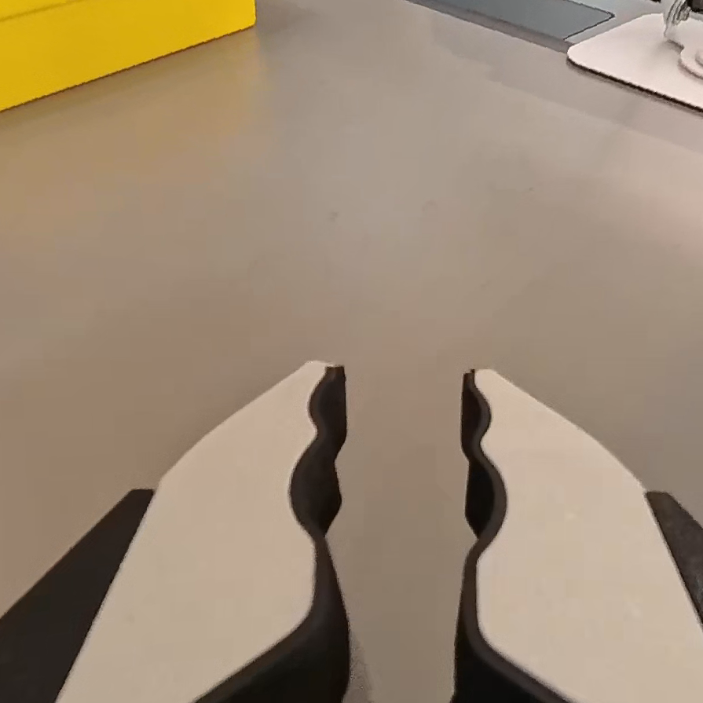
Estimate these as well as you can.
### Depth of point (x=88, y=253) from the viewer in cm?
Its depth is about 34.2 cm.

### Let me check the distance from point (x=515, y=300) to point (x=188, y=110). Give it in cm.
Just about 27.9 cm.

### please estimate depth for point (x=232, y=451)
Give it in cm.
Roughly 10.0 cm.

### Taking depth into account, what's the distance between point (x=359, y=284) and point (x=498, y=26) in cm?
They're about 38.7 cm apart.

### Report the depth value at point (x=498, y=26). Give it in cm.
I'd say 58.6 cm.

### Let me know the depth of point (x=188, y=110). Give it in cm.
Roughly 46.4 cm.

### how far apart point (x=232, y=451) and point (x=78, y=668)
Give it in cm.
4.0 cm or so.

